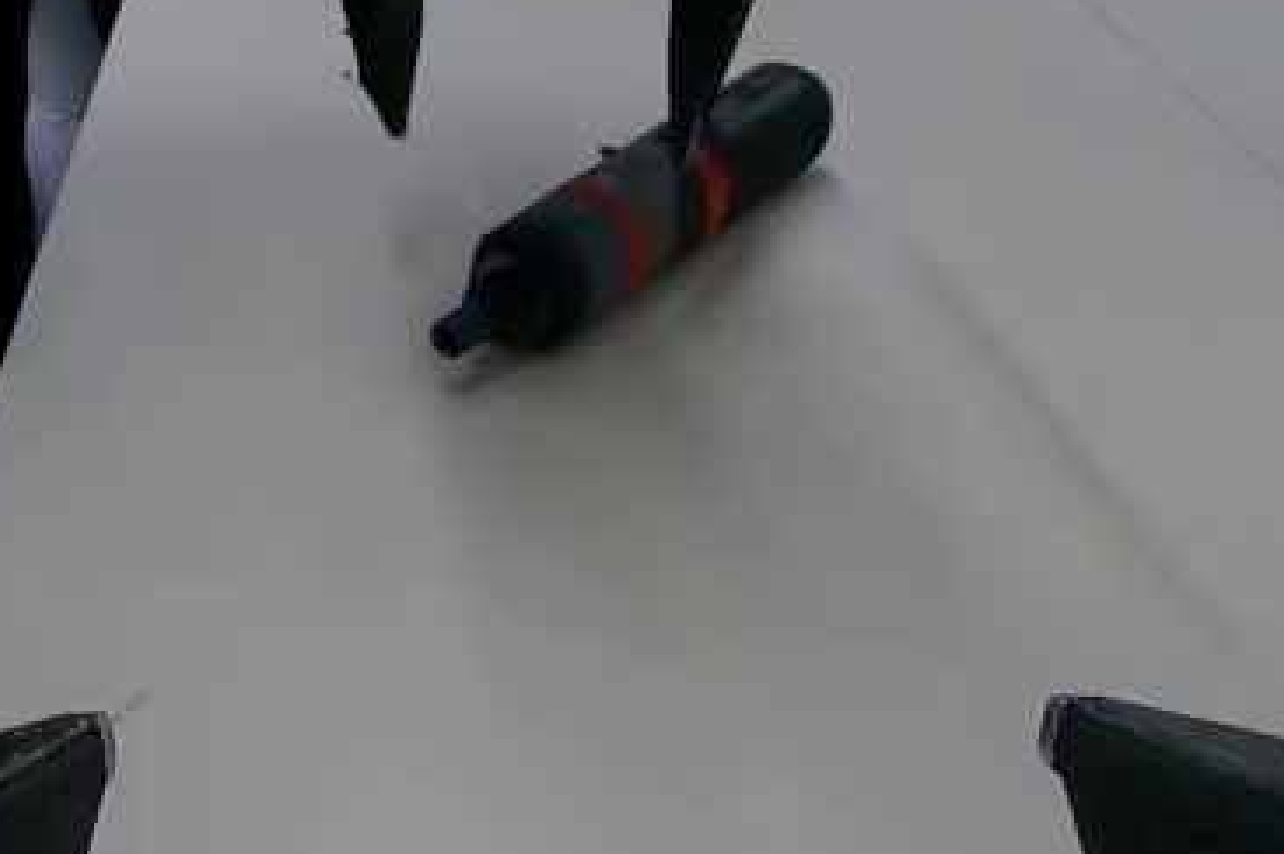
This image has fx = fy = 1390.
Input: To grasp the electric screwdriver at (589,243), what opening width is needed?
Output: 3.0 cm
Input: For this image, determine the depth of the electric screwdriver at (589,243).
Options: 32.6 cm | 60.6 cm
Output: 32.6 cm
